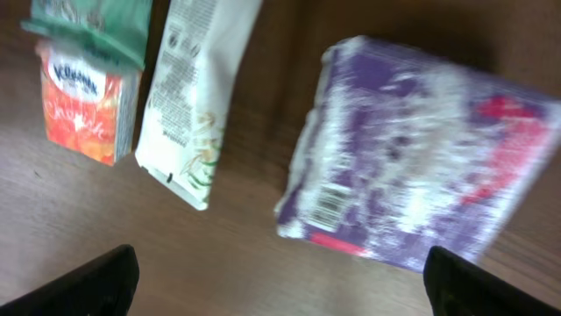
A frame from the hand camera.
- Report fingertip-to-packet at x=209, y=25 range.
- Roughly 12.0 centimeters.
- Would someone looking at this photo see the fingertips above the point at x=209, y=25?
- No.
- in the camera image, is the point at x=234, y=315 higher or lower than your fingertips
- Lower.
